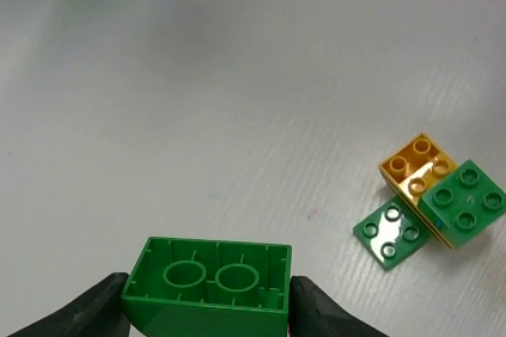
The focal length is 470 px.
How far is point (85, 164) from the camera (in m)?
0.36
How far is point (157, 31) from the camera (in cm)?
36.7
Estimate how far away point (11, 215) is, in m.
0.37
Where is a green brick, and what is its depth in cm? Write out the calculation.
Location: (391, 233)
Opposite edges: (374, 210), (409, 255)
Size in the image = sqrt((409 - 374)^2 + (255 - 210)^2) = 57 px
Real size ≈ 3.2 cm
Depth = focal length * real size / size in the image = 470 * 3.2 / 57 = 26.4 cm
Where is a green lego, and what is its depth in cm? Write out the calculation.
Location: (211, 298)
Opposite edges: (122, 292), (287, 303)
Size in the image = sqrt((287 - 122)^2 + (303 - 292)^2) = 165 px
Real size ≈ 4.6 cm
Depth = focal length * real size / size in the image = 470 * 4.6 / 165 = 13.1 cm
